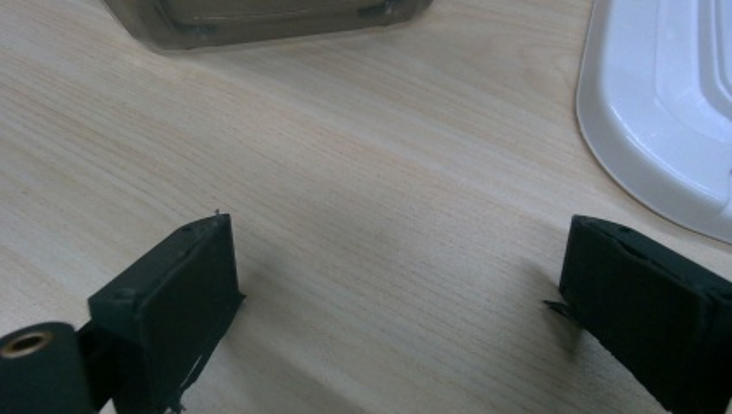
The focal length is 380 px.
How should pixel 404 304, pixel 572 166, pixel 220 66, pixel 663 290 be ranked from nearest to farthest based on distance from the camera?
pixel 663 290, pixel 404 304, pixel 572 166, pixel 220 66

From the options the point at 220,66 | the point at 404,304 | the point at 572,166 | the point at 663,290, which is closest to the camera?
the point at 663,290

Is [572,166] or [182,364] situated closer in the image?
[182,364]

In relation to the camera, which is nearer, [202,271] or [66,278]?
[202,271]

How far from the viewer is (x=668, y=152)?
106 mm

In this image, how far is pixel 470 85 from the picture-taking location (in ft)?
0.443

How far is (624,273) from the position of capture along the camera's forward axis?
0.070 meters

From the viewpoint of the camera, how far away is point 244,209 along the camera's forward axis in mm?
112

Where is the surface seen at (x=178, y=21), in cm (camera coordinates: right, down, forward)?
(-6.8, -6.8, 13.6)

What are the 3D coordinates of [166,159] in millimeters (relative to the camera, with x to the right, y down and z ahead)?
(-64, -16, 120)

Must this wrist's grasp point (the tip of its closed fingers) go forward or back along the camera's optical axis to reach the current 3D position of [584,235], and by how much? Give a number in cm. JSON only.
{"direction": "back", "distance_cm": 3.2}

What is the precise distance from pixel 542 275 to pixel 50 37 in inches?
7.78

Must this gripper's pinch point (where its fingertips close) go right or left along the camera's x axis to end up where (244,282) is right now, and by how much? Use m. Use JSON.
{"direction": "left", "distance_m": 0.042}

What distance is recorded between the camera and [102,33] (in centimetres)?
14.8

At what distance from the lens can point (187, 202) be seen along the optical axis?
0.370ft

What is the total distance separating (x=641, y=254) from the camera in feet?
0.222

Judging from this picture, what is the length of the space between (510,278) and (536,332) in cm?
1.5

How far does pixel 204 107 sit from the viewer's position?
0.426ft

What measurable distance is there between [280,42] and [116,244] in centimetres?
9.3

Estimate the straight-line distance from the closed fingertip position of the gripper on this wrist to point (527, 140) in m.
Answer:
0.056

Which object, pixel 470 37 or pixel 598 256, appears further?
pixel 470 37

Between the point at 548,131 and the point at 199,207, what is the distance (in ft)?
0.377

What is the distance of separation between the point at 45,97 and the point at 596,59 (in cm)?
19.3

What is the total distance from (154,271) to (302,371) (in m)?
0.046

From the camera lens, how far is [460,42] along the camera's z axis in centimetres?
14.6

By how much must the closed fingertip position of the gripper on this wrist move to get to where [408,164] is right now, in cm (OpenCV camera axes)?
(0.5, -2.2, 0.7)

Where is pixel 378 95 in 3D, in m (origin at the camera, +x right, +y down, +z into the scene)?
(0.005, -0.040, 0.133)
